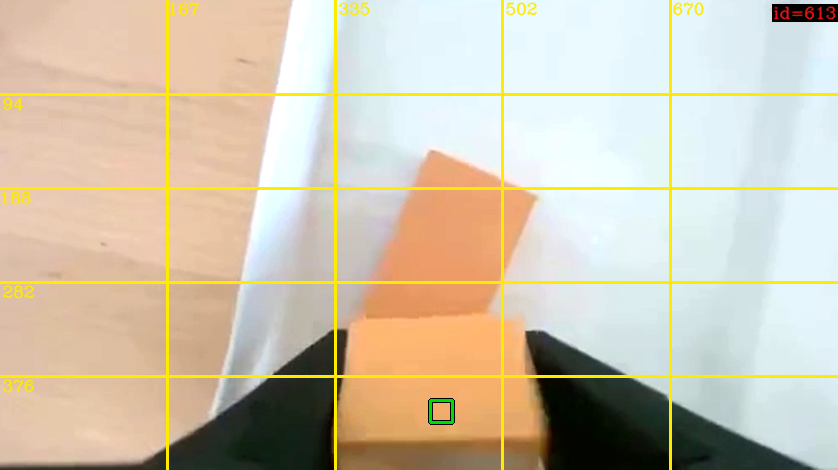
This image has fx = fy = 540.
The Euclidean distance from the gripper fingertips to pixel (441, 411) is 3.2 cm.
